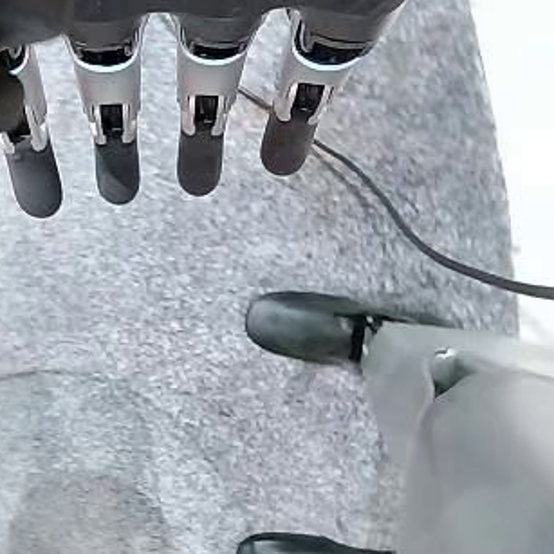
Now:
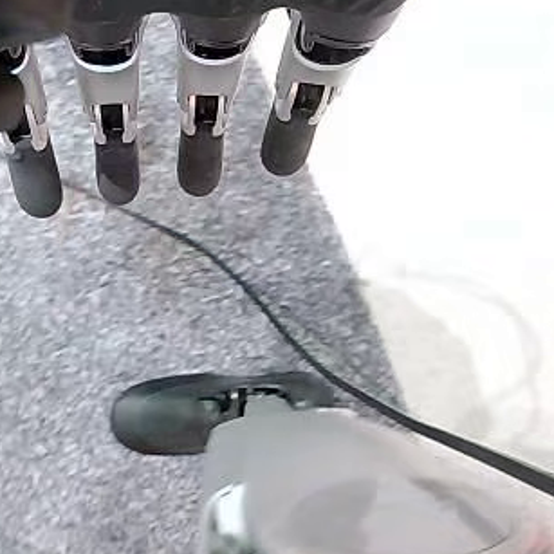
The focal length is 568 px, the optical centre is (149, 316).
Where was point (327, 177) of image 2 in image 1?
[509, 142]
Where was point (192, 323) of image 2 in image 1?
[340, 251]
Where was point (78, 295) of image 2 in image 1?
[241, 202]
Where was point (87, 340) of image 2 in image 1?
[239, 243]
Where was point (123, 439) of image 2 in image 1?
[253, 334]
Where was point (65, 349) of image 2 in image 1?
[218, 247]
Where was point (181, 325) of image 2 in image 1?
[329, 250]
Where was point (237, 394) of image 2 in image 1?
[371, 319]
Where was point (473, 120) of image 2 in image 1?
out of view
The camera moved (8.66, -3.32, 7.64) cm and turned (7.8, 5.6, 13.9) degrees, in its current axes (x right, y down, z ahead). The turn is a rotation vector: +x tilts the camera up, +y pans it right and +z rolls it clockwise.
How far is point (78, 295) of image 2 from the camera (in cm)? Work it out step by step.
In image 1: (241, 202)
Lens distortion: small
Without the rotation = (241, 202) rotated by (-7.8, -5.6, -13.9) degrees = (164, 269)
Disparity in x = 164 − 78 = 86 px
Pixels from centre = 164 − 149 = 15 px
Depth = (focal length × move right − pixels from centre × move ahead) ÷ disparity = (568 × 8.66 − 15 × 7.64) ÷ 86 = (4918.88 − 114.6) ÷ 86 = 4804.28 ÷ 86 = 55.9 cm
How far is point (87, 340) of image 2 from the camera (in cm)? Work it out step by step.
In image 1: (239, 243)
Lens distortion: small
Without the rotation = (239, 243) rotated by (-7.8, -5.6, -13.9) degrees = (172, 308)
Disparity in x = 172 − 87 = 85 px
Pixels from centre = 172 − 149 = 23 px
Depth = (focal length × move right − pixels from centre × move ahead) ÷ disparity = (568 × 8.66 − 23 × 7.64) ÷ 85 = (4918.88 − 175.72) ÷ 85 = 4743.16 ÷ 85 = 55.8 cm
